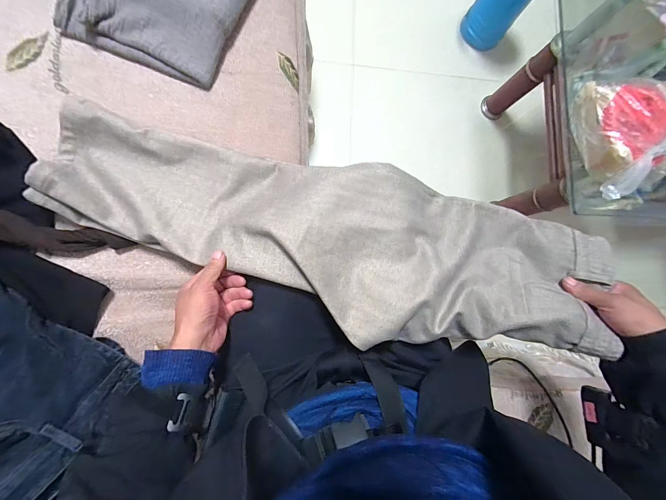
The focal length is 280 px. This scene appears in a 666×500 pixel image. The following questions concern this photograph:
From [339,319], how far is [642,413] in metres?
0.365

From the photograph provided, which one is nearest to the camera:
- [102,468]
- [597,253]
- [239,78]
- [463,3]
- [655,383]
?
[102,468]

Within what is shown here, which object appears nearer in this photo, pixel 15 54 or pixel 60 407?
pixel 60 407

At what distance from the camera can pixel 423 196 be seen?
1.524 feet

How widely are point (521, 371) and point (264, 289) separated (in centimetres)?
57.0

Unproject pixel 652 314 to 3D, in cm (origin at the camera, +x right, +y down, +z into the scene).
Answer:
(38.7, 7.8, 34.5)

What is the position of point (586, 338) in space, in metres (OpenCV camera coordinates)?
(0.328, 0.114, 0.368)

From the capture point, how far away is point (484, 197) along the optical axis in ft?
3.222

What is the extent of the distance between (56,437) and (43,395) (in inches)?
2.24

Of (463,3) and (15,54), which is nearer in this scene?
(15,54)

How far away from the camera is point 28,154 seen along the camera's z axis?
43.5cm

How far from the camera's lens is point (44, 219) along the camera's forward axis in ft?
1.397

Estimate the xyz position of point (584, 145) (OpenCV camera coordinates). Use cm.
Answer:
(45.8, -19.0, 51.8)

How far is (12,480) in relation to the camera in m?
0.324

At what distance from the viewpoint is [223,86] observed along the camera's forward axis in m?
0.490

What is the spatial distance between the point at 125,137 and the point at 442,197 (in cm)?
50.9

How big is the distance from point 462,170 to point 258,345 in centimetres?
91.7

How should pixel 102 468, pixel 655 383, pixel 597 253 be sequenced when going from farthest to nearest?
pixel 597 253, pixel 655 383, pixel 102 468

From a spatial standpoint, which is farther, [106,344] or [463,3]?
[463,3]

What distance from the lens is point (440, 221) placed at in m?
0.464

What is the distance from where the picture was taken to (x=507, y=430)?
0.256 metres

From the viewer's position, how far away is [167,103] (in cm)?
47.6

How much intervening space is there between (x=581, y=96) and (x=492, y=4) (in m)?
0.602
